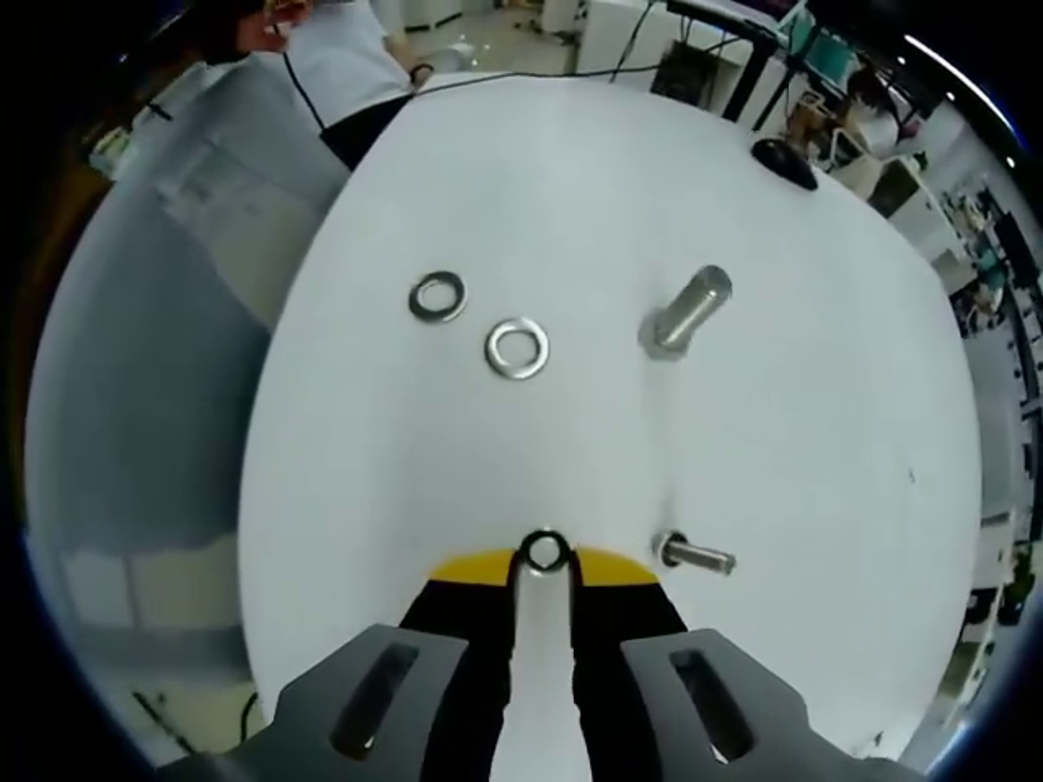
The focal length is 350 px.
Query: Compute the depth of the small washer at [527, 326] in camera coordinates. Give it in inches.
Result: 7.5 in, roughly.
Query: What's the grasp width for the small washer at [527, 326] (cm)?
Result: My estimate is 3.4 cm.
